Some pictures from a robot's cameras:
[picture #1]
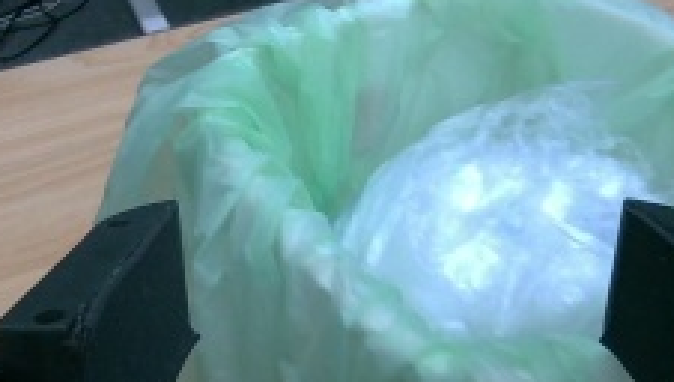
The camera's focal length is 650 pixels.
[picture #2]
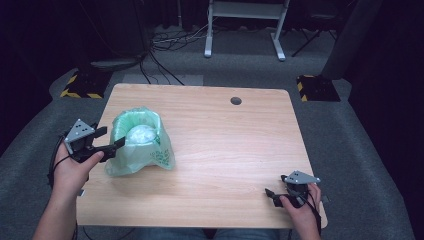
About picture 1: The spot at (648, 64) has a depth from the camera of 16 cm.
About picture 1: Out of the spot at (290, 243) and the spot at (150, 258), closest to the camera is the spot at (150, 258).
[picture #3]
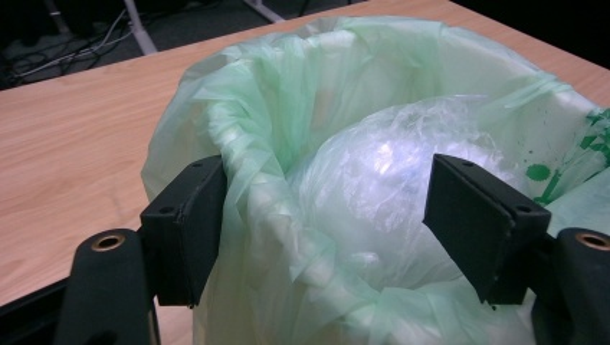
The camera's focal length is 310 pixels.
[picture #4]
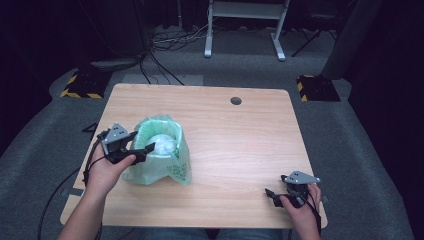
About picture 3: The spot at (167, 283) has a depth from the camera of 7 cm.
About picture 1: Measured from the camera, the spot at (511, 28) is 18 cm away.
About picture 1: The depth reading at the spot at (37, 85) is 44 cm.
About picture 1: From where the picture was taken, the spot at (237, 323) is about 12 cm away.
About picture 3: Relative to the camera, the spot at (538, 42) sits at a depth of 51 cm.
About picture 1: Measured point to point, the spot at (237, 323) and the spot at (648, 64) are 12 cm apart.
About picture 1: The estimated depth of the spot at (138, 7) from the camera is 181 cm.
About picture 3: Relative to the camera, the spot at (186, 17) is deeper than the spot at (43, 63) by 42 cm.
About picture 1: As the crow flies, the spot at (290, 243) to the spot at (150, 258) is 3 cm.
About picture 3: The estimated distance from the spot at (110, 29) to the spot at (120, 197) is 189 cm.
